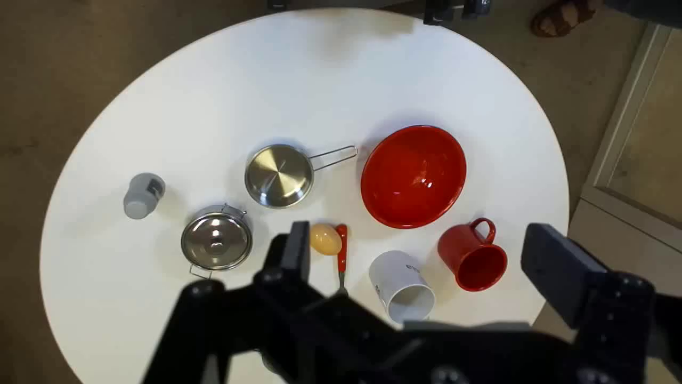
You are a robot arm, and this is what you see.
Input: If the knobbed lid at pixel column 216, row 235 were shoved to the right across the picture, would it head toward the middle or the edge?
Output: the middle
Input: Starting from the centre of the picture, which direction leads away from the red mug at pixel column 475, row 257, left or right?
Output: left
Input: A bar sliding in from the left side of the image would reach which one last, the egg at pixel column 325, row 239 or the red mug at pixel column 475, row 257?
Output: the red mug
Input: Would sliding the egg at pixel column 325, row 239 a little rightward in the image bring it nearer to the knobbed lid?
Output: no
